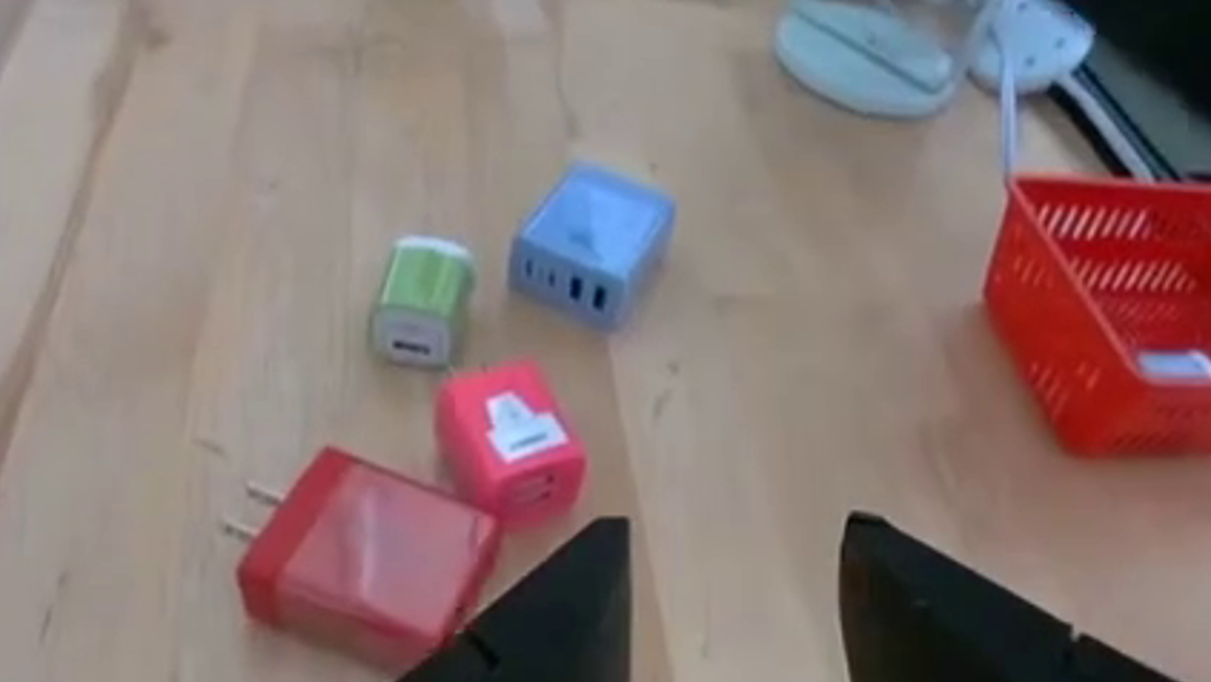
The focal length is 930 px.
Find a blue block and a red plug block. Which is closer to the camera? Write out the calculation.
Blue block: at (591, 245), depth ≈ 33.1 cm
Red plug block: at (513, 457), depth ≈ 25.7 cm
Depths: 25.7 < 33.1
Closer: red plug block
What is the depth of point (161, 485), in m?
0.264
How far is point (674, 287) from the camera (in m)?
0.363
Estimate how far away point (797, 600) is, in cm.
28.2
